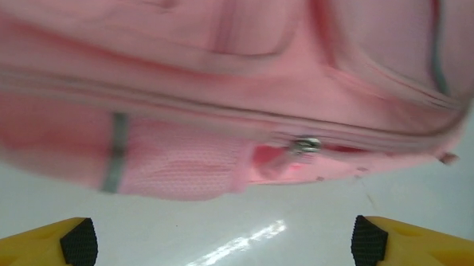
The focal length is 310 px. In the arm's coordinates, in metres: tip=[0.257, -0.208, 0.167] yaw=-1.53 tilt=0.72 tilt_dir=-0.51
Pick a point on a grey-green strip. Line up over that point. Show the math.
Grey-green strip: pixel (110, 186)
Where the gripper would land: (156, 201)
Gap right in the image ≈ -0.026 m
Gap up in the image ≈ 0.009 m
Image right, in the arm's axes = (cos(yaw), sin(yaw)) = (cos(-1.53), sin(-1.53)) = (0.041, -0.999)
Image up, in the arm's axes = (-sin(yaw), cos(yaw)) = (0.999, 0.041)
Move = gap right × image right + gap up × image up = -0.026 × (0.041, -0.999) + 0.009 × (0.999, 0.041) = (0.008, 0.026) m
New position = tip + move = (0.257, -0.208) + (0.008, 0.026) = (0.265, -0.182) m
Distance to move = √(0.008² + 0.026²) = 0.027 m
Lined up before the move (within 0.02 m)? 0.027 ≥ 0.02, so no
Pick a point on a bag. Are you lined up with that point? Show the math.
Bag: pixel (165, 61)
Where the gripper would land: (156, 201)
Gap right in the image ≈ -0.008 m, after correcting for the viewing angle (in raw pixels, the point is right of the landing spot)
Gap up in the image ≈ 0.065 m
Image right, in the arm's axes = (cos(yaw), sin(yaw)) = (cos(-1.53), sin(-1.53)) = (0.041, -0.999)
Image up, in the arm's axes = (-sin(yaw), cos(yaw)) = (0.999, 0.041)
Move = gap right × image right + gap up × image up = -0.008 × (0.041, -0.999) + 0.065 × (0.999, 0.041) = (0.065, 0.011) m
New position = tip + move = (0.257, -0.208) + (0.065, 0.011) = (0.322, -0.197) m
Distance to move = √(0.065² + 0.011²) = 0.066 m
Lined up (within 0.02 m)? 0.066 ≥ 0.02, so no
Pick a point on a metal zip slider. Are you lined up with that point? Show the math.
Metal zip slider: pixel (299, 152)
Where the gripper would land: (156, 201)
Gap right in the image ≈ 0.071 m
Gap up in the image ≈ 0.026 m
Image right, in the arm's axes = (cos(yaw), sin(yaw)) = (cos(-1.53), sin(-1.53)) = (0.041, -0.999)
Image up, in the arm's axes = (-sin(yaw), cos(yaw)) = (0.999, 0.041)
Move = gap right × image right + gap up × image up = 0.071 × (0.041, -0.999) + 0.026 × (0.999, 0.041) = (0.029, -0.070) m
New position = tip + move = (0.257, -0.208) + (0.029, -0.070) = (0.286, -0.278) m
Distance to move = √(0.029² + (-0.070)²) = 0.076 m
Lined up (within 0.02 m)? 0.076 ≥ 0.02, so no
